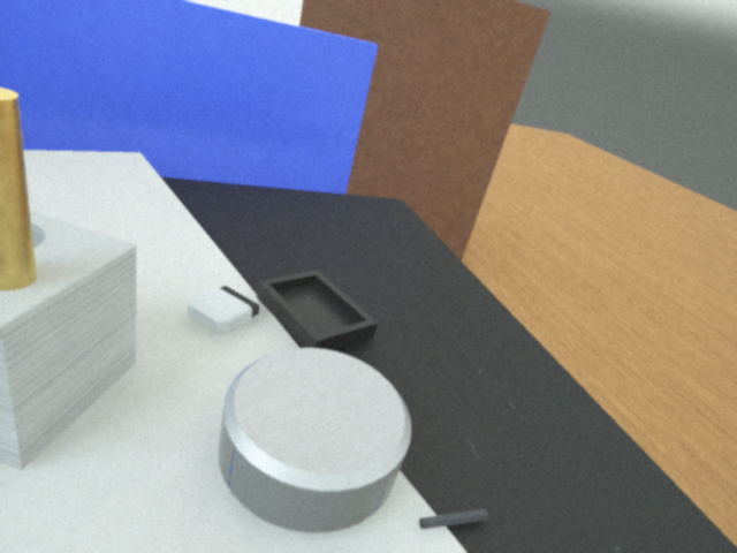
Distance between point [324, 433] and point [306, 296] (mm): 156
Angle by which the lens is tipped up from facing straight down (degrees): 62
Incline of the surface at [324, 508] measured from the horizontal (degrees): 90
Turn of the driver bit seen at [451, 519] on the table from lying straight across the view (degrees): 17
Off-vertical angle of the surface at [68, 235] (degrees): 90
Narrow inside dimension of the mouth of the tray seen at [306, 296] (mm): 39
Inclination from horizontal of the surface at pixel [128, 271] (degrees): 90
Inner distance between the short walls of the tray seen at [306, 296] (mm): 61
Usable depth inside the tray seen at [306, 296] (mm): 8
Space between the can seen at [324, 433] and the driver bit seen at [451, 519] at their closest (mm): 16
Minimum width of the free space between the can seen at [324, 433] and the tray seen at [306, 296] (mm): 31
